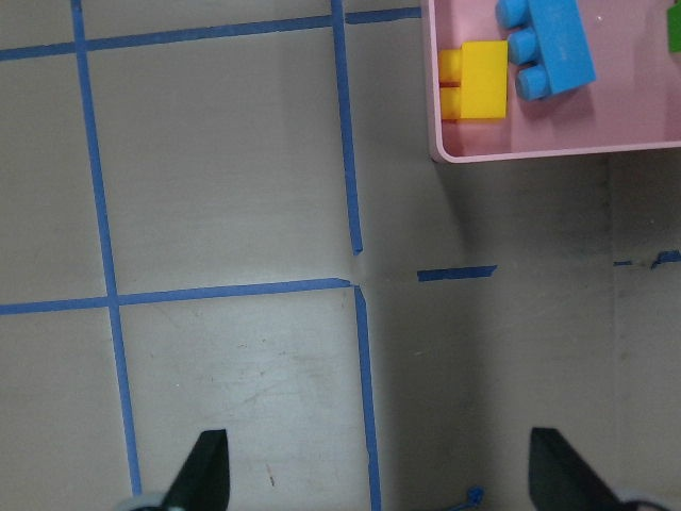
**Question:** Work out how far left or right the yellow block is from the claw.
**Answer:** 101 mm to the right

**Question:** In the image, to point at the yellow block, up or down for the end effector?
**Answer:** up

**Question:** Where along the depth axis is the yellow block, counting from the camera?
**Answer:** approx. 419 mm

